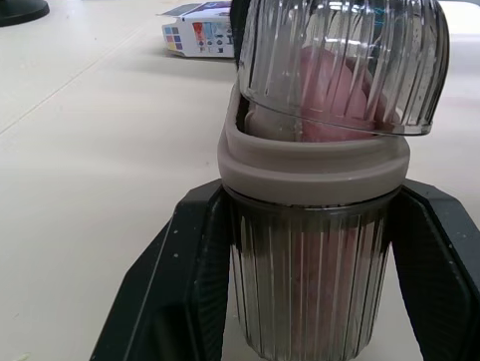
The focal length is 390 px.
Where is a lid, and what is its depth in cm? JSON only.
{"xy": [346, 43], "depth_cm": 7.2}
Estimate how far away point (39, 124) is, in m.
0.271
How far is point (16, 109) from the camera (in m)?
0.291
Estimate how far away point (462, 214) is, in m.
0.071
